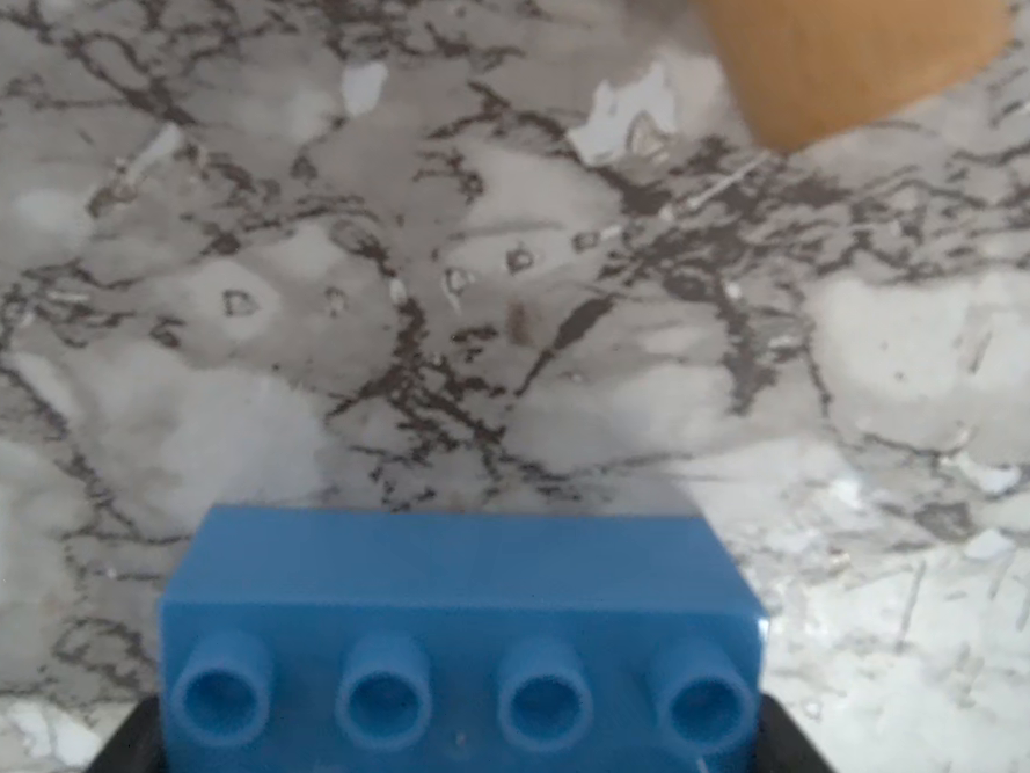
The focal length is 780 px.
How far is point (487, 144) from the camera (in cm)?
9.1
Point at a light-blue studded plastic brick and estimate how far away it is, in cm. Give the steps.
Pixel: (454, 691)
Edge pixels: (164, 695), (757, 709)
Size in pixels = √((757 - 164)² + (709 - 695)²) = 593 px
Physical size ≈ 5.9 cm
Depth = focal length · physical size / size in pixels = 780 · 5.9 / 593 = 7.8 cm
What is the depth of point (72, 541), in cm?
10.1
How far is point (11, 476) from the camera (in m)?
0.099
